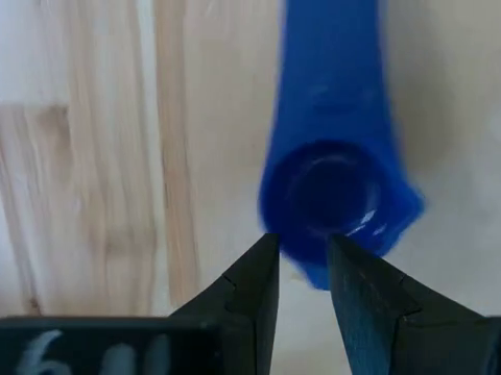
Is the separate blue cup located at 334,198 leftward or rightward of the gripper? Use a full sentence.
Compared with the jaws, the separate blue cup located at 334,198 is off to the right.
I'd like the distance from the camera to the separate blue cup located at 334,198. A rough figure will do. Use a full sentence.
The camera sees the separate blue cup located at 334,198 at a depth of 132 millimetres.
